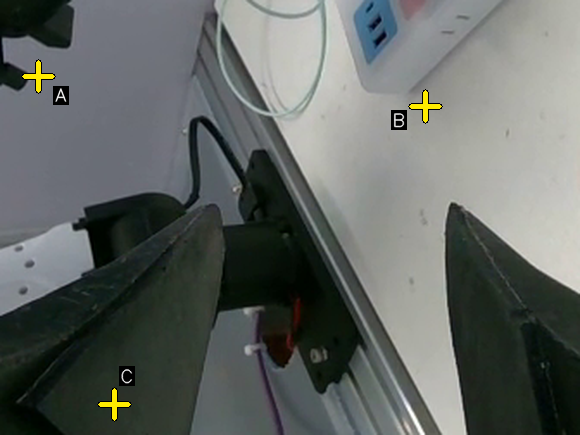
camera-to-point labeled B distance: 37 cm
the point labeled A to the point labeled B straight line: 45 cm
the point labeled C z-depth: 9 cm
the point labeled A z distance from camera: 68 cm
